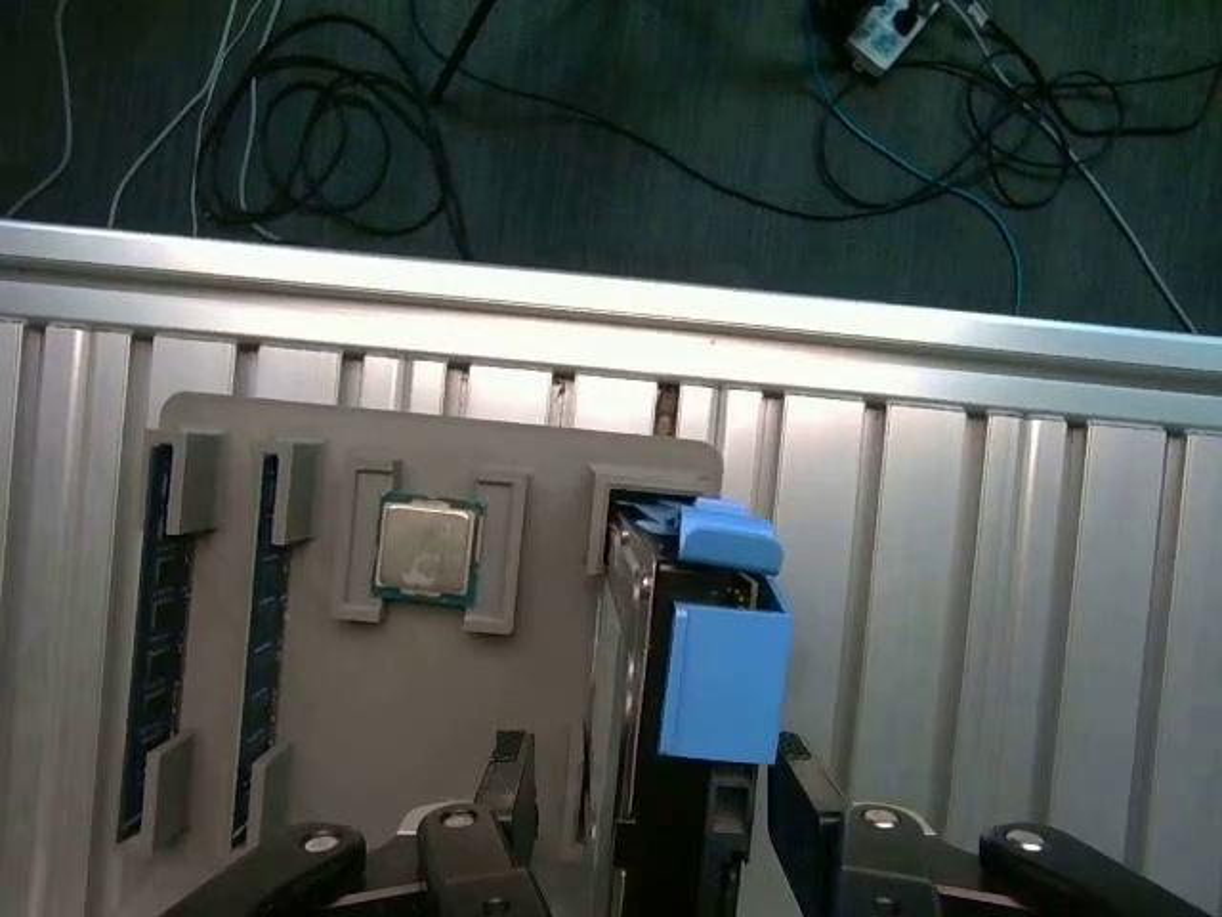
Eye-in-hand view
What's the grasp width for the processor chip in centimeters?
about 4 centimetres
